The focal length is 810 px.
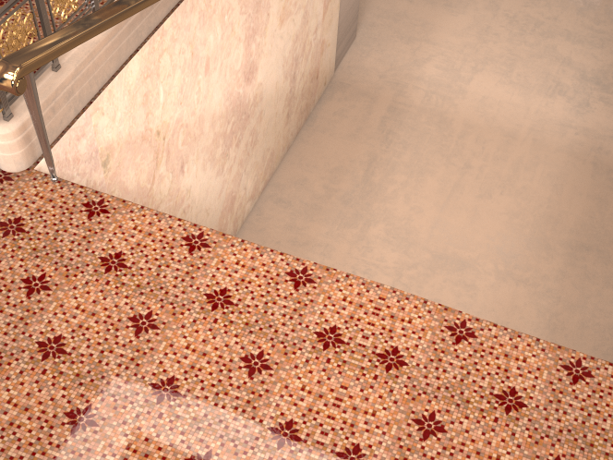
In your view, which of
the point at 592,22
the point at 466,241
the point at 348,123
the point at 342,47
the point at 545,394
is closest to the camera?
the point at 545,394

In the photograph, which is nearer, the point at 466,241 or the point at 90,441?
the point at 90,441

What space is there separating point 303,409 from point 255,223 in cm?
482

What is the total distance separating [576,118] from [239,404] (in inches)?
285

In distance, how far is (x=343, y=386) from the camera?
142 inches

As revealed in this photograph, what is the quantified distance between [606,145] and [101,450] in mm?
7534

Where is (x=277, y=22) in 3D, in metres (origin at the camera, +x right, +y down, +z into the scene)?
(-0.25, -1.83, 7.38)

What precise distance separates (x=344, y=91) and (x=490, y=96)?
1.75 metres

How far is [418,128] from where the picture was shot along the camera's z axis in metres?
9.30

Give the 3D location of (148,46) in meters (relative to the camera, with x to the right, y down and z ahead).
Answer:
(-0.99, -1.14, 5.24)

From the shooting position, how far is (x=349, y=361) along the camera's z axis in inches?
146

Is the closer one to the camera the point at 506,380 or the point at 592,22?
the point at 506,380

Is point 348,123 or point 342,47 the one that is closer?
point 348,123

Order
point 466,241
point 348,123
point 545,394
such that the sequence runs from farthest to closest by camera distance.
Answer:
point 348,123 → point 466,241 → point 545,394

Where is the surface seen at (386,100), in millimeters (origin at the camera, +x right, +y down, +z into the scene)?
(939, -1511, 9602)

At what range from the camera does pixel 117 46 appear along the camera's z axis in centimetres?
494

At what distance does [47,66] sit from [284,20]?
3.45 m

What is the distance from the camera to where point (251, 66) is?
7.10 m

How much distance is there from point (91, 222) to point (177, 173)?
2115mm

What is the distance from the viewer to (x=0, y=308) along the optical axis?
3.83 m

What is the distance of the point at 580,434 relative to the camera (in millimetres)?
3491

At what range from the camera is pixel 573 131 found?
30.8 feet

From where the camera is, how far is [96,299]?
12.7 ft
